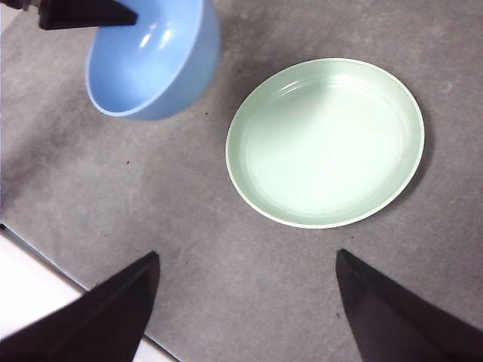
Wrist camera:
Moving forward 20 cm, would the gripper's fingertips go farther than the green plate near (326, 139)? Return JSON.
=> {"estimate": false}
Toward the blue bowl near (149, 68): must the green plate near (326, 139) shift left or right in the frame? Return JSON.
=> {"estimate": "left"}
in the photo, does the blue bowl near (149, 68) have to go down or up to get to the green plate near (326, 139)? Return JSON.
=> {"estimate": "down"}
